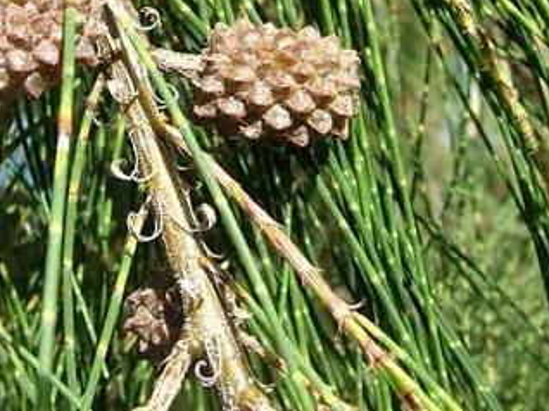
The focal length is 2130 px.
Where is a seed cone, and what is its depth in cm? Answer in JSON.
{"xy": [277, 83], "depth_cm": 23.2}
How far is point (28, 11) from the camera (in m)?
0.229
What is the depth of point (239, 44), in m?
0.231
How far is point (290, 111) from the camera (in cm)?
23.4
